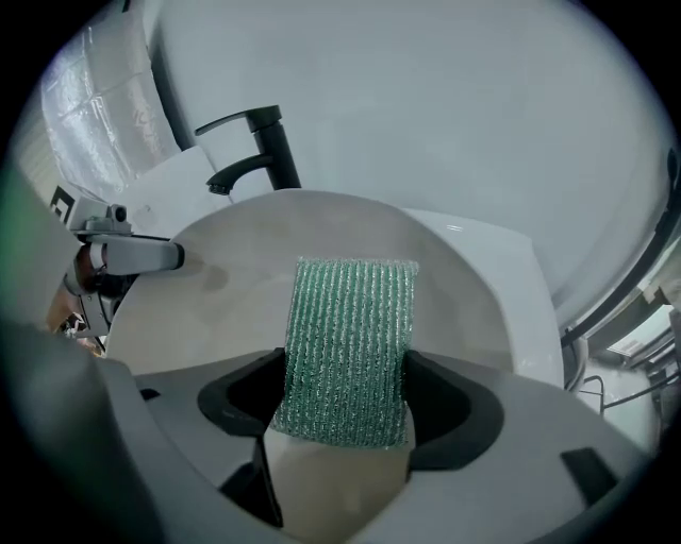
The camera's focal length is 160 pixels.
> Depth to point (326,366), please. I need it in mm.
79 mm or so.
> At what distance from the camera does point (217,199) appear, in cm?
Somewhere near 39.2 cm.
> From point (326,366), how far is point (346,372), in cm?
Roughly 1.1 cm.
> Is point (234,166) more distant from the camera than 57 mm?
yes
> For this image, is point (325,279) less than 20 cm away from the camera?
yes
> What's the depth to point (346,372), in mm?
Looks like 76 mm.
